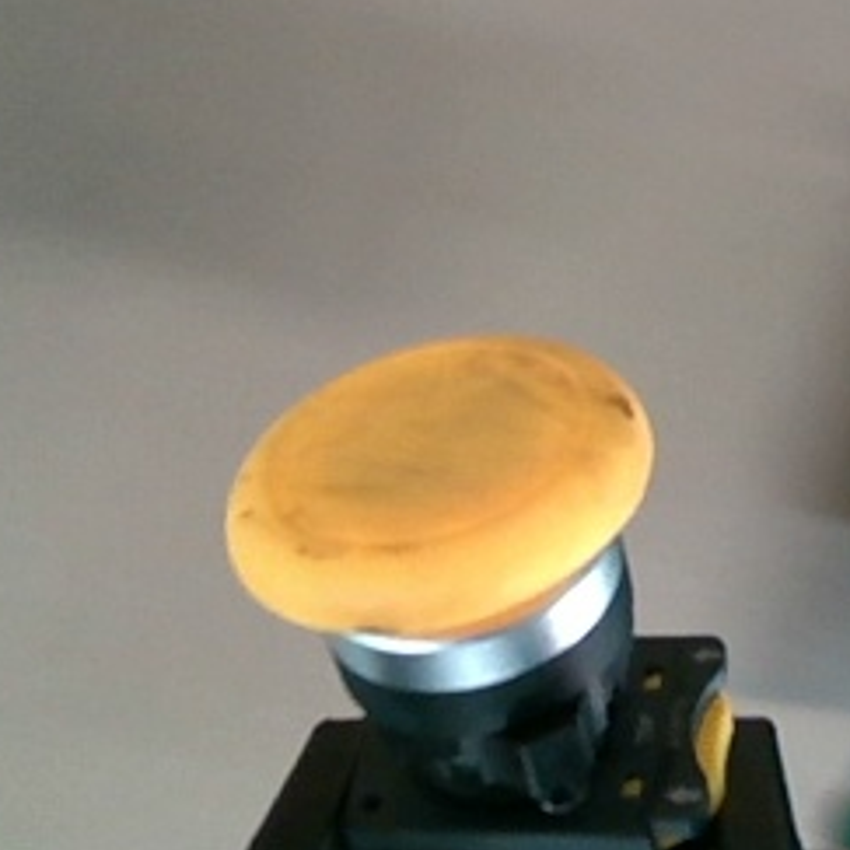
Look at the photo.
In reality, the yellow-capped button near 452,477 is 37 mm wide.
